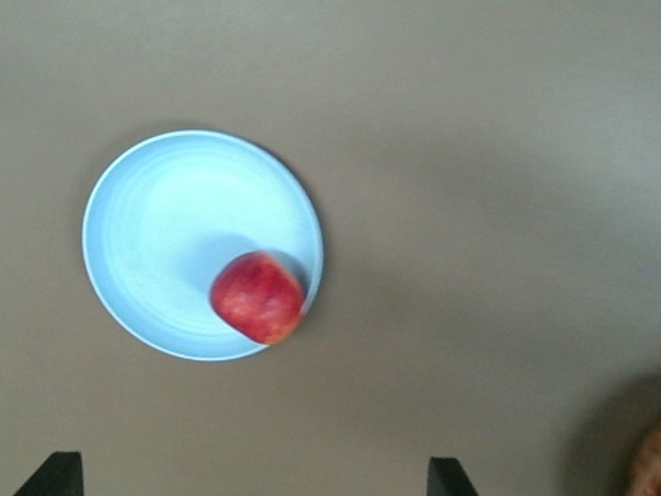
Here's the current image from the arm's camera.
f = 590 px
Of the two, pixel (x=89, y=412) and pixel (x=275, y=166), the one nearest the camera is pixel (x=275, y=166).
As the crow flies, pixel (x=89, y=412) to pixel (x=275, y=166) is 314 mm.
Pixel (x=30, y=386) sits 551 mm from the camera.
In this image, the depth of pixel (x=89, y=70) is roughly 460 mm.
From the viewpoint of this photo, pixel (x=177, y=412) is 555 mm away.
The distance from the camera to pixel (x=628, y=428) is 550 mm.
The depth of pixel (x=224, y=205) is 484 mm.
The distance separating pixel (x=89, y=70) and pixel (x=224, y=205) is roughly 151 mm.
